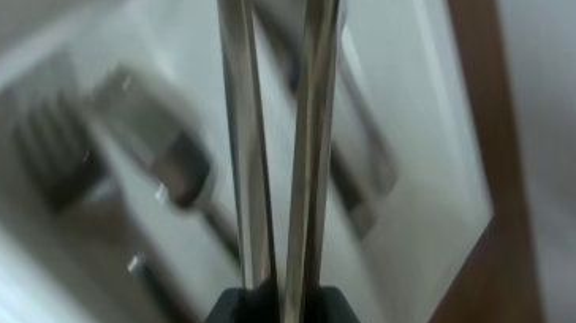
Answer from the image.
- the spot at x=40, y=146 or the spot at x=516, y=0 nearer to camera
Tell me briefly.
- Closer: the spot at x=40, y=146
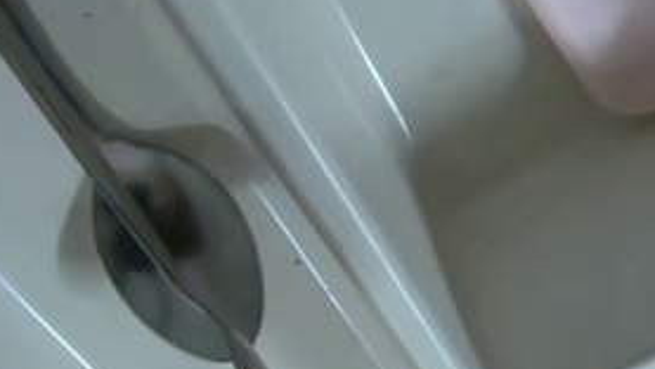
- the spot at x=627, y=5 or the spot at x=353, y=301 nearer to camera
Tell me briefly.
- Closer: the spot at x=627, y=5
